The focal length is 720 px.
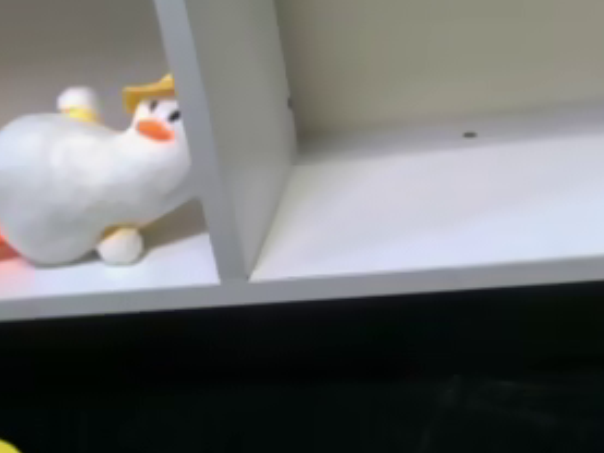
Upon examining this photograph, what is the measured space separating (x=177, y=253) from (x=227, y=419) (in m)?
0.09

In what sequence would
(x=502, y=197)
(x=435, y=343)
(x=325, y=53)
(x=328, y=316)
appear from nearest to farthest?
(x=502, y=197)
(x=435, y=343)
(x=328, y=316)
(x=325, y=53)

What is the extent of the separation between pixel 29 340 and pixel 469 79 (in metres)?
0.34

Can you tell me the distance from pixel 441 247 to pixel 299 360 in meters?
0.13

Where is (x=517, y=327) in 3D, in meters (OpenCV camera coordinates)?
(0.123, 0.058, 0.403)

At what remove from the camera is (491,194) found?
14.49 inches

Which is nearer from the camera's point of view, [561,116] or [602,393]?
[602,393]

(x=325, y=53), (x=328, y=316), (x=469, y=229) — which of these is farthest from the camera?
(x=325, y=53)

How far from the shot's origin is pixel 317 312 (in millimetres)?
450

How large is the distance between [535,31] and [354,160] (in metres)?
0.14

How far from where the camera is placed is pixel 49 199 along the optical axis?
34.7 centimetres

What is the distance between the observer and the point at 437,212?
0.36 metres

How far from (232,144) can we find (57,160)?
0.294 ft

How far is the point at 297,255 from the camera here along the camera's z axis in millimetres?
341

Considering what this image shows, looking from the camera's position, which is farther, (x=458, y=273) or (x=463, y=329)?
(x=463, y=329)

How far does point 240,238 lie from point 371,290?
0.06 m

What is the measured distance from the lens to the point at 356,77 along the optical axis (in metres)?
0.48

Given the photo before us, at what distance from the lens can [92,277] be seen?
34.9 cm

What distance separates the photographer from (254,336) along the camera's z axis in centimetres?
44.0

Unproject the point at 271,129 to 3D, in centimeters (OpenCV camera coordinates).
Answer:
(-1.7, -5.4, 40.4)

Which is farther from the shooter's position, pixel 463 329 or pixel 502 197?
pixel 463 329

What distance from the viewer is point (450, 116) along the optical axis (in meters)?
0.49

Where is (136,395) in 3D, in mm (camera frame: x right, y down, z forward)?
(-95, 97, 407)
